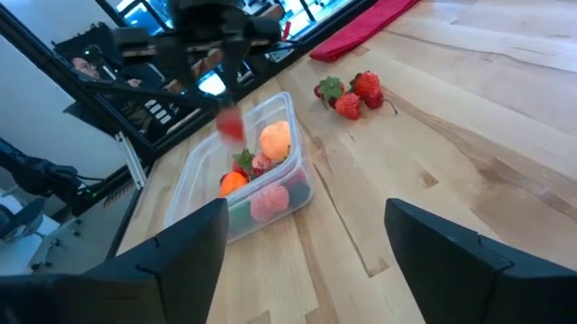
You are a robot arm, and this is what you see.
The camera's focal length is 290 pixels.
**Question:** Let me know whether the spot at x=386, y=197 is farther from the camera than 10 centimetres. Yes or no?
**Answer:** yes

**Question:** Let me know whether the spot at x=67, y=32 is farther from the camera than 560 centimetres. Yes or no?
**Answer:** no

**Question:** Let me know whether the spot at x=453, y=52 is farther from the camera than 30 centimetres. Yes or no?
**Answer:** yes

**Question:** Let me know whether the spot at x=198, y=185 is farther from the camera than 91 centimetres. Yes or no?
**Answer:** no

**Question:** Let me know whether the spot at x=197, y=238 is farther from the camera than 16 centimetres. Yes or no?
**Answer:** no

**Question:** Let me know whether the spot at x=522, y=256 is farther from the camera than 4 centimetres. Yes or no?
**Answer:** yes

